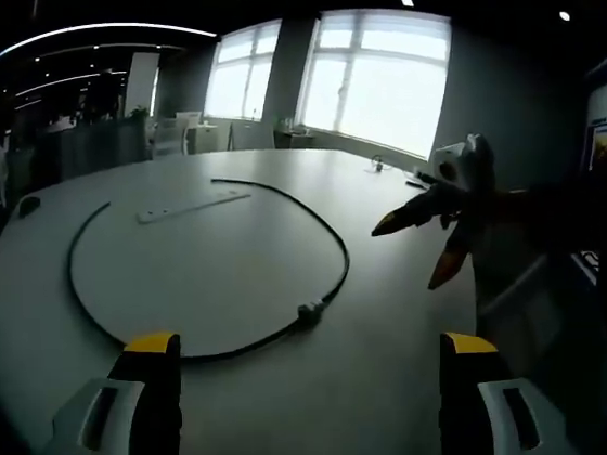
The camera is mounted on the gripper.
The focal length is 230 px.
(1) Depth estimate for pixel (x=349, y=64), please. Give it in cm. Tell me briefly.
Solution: Its depth is about 222.6 centimeters.
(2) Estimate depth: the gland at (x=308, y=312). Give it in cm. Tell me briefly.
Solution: 24.7 centimeters.
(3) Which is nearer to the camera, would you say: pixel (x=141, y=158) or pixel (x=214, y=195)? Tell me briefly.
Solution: Pixel (x=214, y=195) is closest.
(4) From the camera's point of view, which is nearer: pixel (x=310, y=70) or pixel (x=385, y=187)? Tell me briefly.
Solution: Pretty sure it's pixel (x=385, y=187).
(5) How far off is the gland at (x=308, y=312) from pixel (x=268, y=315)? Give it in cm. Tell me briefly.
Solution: Estimated: 4.6 centimeters.
